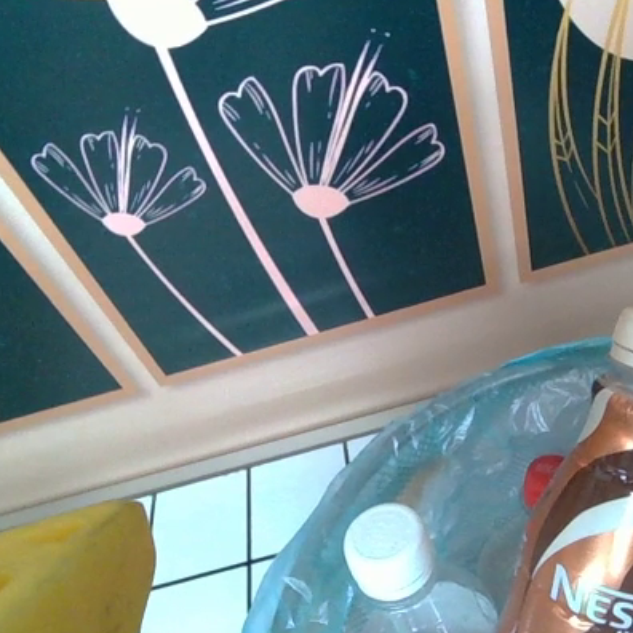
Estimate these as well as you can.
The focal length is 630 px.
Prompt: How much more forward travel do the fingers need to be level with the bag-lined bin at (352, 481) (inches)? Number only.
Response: 5.4

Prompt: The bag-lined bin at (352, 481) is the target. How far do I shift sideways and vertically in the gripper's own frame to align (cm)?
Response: 1.6 to the left, then 11.9 down

